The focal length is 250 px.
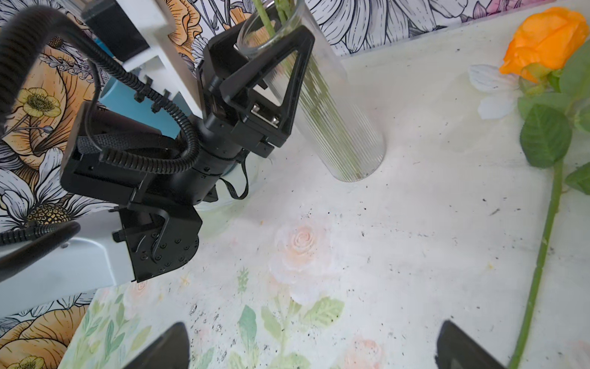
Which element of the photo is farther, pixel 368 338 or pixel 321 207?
pixel 321 207

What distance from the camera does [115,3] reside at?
168 mm

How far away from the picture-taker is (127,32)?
17.8cm

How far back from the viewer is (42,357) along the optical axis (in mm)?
587

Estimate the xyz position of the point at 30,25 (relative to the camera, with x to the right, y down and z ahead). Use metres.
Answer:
(-0.092, -0.052, 0.096)

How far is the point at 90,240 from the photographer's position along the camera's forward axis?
23.7 cm

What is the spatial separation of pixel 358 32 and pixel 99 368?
0.74 m

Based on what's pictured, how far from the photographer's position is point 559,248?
0.19 meters

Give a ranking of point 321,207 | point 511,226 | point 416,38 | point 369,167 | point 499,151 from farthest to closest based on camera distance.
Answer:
point 416,38, point 321,207, point 369,167, point 499,151, point 511,226

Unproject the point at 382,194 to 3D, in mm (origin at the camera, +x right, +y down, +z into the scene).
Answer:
(110, 12, 307)

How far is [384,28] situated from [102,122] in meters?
0.42

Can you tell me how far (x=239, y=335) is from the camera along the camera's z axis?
341 millimetres

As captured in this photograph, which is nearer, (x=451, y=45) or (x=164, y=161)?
(x=164, y=161)

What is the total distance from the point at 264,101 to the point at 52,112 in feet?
2.05

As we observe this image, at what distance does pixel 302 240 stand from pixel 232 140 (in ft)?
0.59

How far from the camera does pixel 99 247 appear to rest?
0.24m

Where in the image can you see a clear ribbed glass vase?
(342, 129)

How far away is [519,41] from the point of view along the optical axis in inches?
9.67
